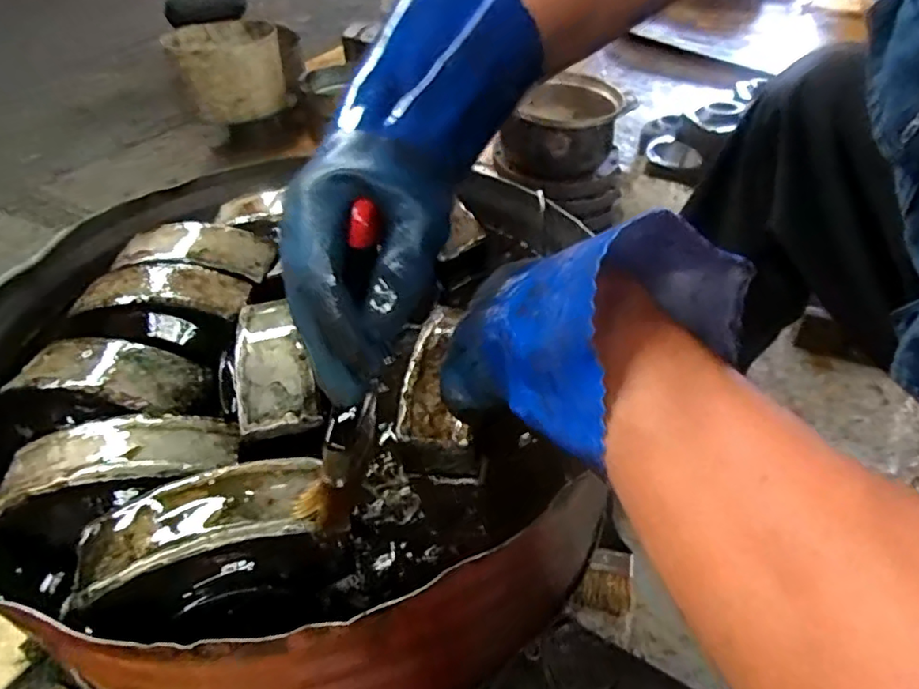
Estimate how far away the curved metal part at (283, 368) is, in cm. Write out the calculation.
Edge pixels: (262, 302), (285, 435)
Physical span ~ 11.4 cm
Span in the image = sqrt((285 - 262)**2 + (435 - 302)**2) = 135 px
Focal length ~ 590 px
Depth = focal length * physical span / span in the image = 590 * 11.4 / 135 = 49.8 cm
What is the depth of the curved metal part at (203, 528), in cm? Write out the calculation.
Edge pixels: (77, 562), (315, 480)
Physical span ~ 15.7 cm
Span in the image = sqrt((315 - 77)**2 + (562 - 480)**2) = 252 px
Depth = focal length * physical span / span in the image = 590 * 15.7 / 252 = 36.8 cm
